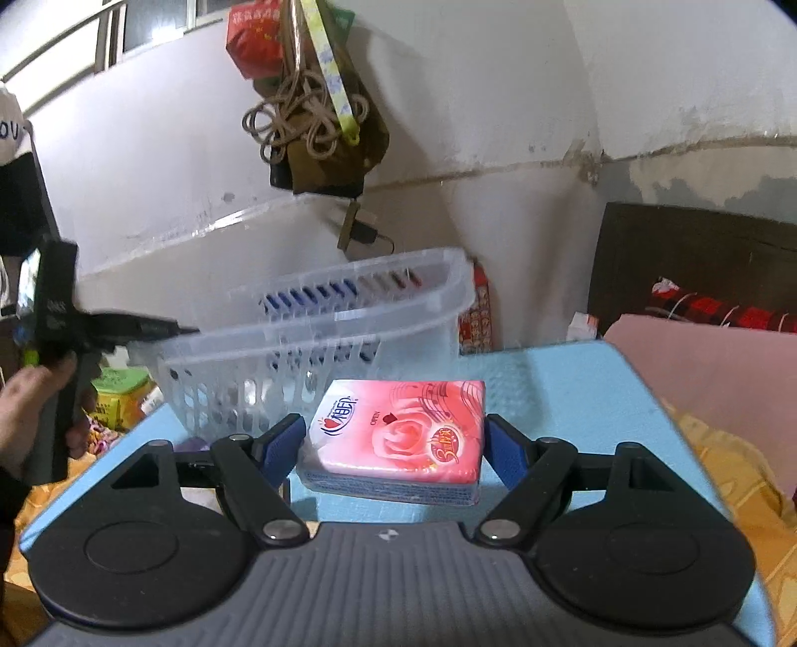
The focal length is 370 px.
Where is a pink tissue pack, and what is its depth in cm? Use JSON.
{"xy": [391, 441], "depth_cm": 11.8}
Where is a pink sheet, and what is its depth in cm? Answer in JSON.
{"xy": [687, 376], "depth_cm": 52.1}
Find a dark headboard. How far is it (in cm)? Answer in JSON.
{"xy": [648, 237], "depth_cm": 84.2}
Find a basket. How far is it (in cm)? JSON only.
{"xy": [275, 344], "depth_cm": 20.3}
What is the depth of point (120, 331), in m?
0.213
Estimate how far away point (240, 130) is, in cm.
84.5
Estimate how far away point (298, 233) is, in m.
0.957
